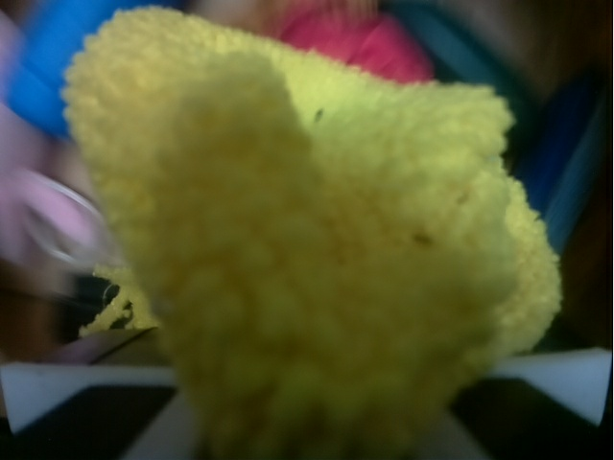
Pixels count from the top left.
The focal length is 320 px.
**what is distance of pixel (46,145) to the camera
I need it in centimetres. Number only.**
10.3

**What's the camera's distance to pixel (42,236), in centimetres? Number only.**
11.3

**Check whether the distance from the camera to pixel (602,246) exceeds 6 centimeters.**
Yes.

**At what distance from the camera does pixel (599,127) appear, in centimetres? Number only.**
9.5

